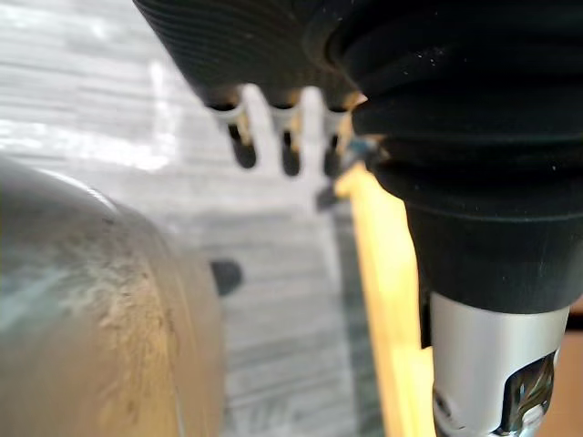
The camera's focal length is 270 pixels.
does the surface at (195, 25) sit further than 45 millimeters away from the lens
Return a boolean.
True
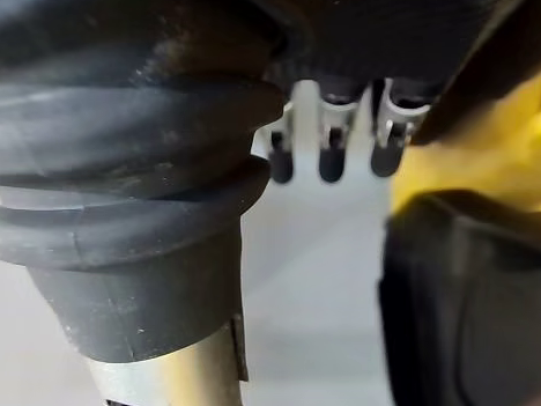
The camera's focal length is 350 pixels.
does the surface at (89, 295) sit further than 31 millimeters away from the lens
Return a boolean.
True
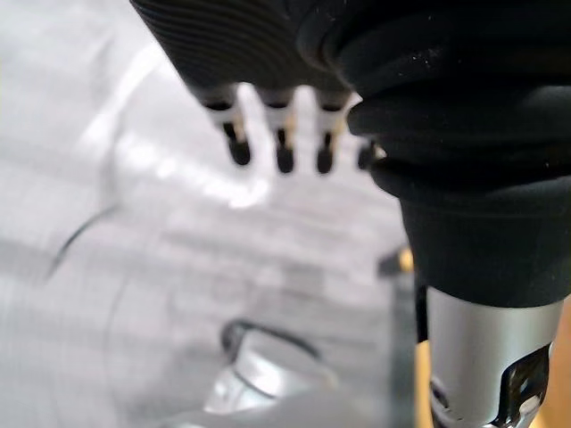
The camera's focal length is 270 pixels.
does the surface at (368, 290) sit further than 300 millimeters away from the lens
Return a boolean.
True
